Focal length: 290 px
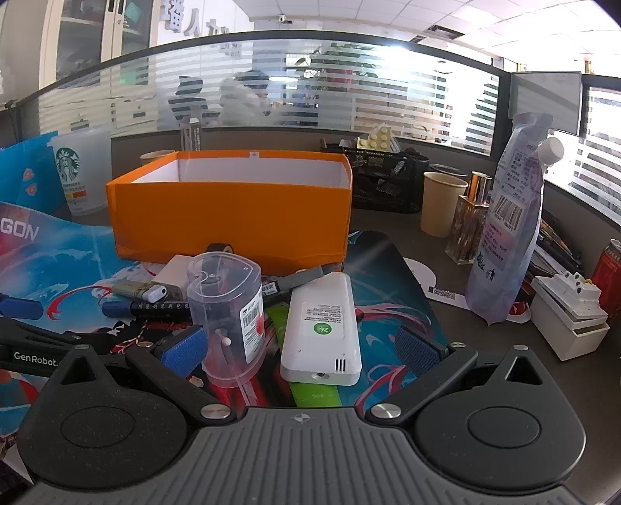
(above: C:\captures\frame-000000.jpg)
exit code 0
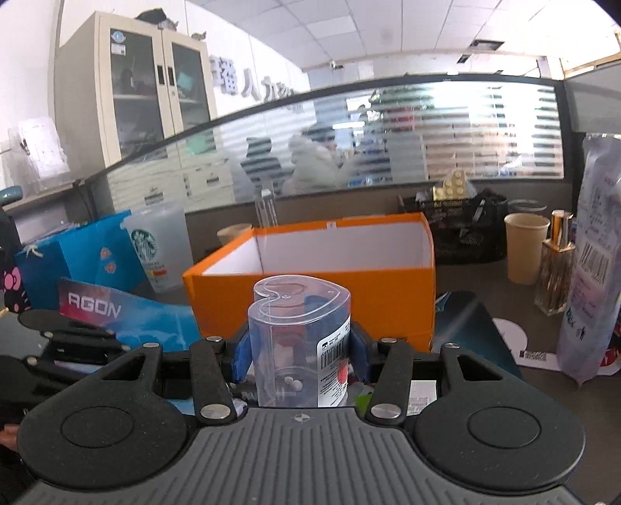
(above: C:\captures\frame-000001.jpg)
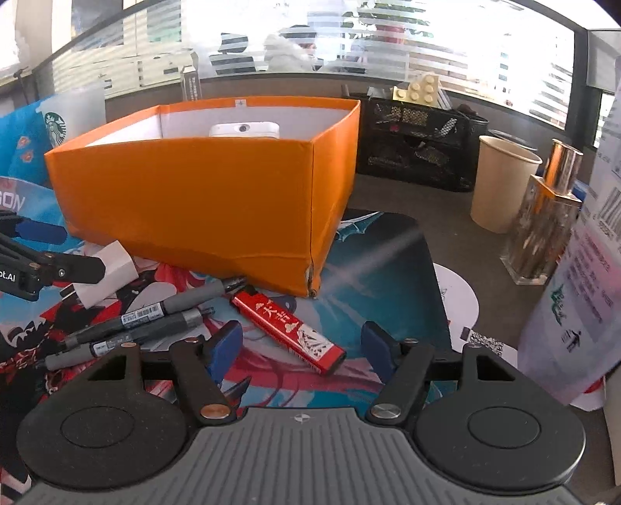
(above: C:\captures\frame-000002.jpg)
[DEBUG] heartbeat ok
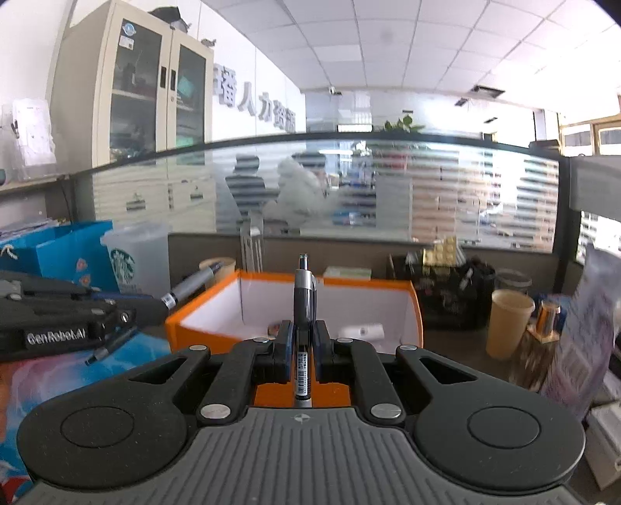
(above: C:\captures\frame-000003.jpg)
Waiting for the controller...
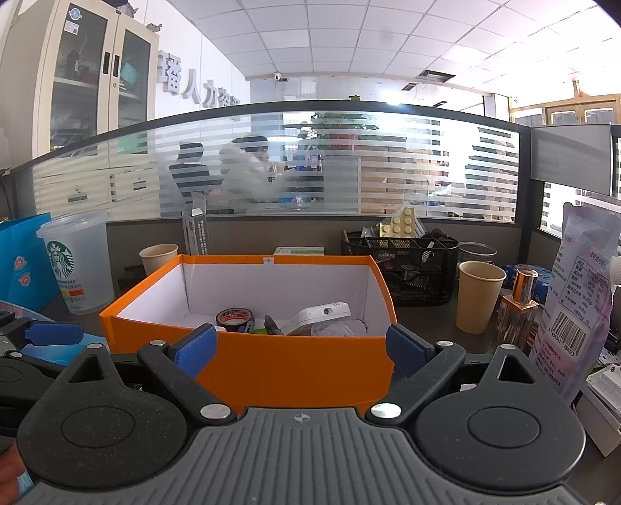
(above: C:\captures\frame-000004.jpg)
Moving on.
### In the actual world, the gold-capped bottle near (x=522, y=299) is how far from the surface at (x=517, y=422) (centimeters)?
I'd say 31.4 centimeters.

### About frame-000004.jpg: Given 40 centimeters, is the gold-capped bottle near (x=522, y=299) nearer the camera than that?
yes

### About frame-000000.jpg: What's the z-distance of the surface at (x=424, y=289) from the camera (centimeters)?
About 30.7 centimeters from the camera.

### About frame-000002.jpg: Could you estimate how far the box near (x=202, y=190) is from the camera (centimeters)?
Estimated at 16.1 centimeters.

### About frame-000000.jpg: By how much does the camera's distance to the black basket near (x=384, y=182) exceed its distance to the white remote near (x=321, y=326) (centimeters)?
It's 29.8 centimeters deeper.

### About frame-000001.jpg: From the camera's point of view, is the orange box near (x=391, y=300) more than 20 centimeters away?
yes

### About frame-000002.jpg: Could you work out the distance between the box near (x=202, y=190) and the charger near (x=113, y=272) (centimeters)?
It comes to 10.0 centimeters.

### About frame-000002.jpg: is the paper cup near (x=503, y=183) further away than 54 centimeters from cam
no

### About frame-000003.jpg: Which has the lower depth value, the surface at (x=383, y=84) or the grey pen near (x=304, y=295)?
Going with the grey pen near (x=304, y=295).

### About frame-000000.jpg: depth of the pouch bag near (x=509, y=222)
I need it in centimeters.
21.8 centimeters or so.

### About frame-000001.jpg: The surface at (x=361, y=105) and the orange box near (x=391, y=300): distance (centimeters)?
Looks like 43.4 centimeters.

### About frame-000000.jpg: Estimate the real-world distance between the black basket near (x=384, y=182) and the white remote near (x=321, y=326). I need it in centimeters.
About 38.1 centimeters apart.

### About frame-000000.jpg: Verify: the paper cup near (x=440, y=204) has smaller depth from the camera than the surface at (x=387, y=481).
no

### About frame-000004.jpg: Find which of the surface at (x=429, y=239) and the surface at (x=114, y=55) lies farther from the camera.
The surface at (x=114, y=55) is the farther one.

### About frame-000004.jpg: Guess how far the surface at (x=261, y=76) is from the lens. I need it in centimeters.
Roughly 419.4 centimeters.

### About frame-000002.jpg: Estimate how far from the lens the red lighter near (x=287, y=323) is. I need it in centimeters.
I'd estimate 16.2 centimeters.

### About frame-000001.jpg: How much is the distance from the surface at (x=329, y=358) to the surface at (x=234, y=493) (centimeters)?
approx 7.8 centimeters

